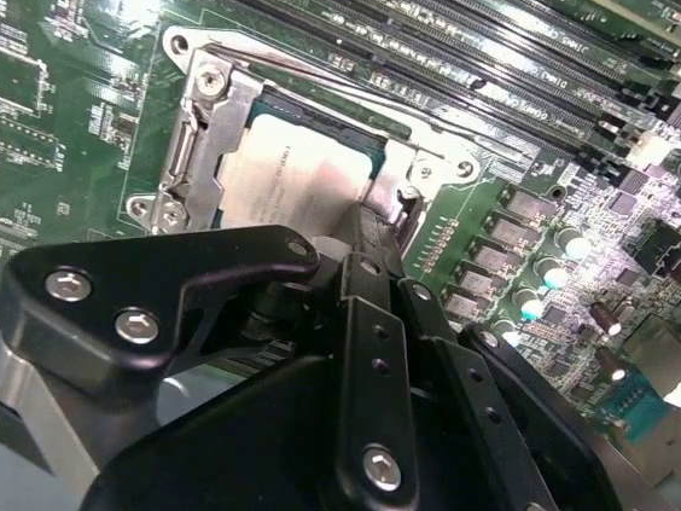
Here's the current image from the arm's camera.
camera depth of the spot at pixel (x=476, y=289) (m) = 0.170
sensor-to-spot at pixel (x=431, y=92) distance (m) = 0.144
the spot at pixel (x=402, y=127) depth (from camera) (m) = 0.149
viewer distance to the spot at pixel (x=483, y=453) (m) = 0.077
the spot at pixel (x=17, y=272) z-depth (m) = 0.069
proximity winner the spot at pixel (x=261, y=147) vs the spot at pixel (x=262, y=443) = spot at pixel (x=262, y=443)
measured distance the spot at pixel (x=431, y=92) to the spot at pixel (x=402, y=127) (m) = 0.013
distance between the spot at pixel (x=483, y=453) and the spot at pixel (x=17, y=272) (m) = 0.077
